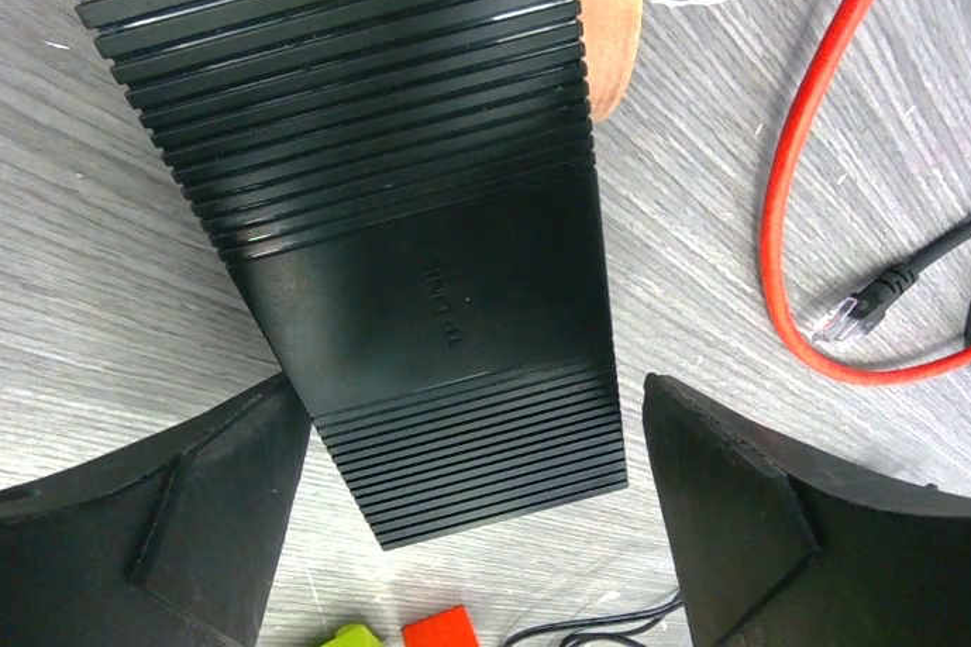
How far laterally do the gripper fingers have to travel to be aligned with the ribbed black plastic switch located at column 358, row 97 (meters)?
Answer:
0.016 m to the left
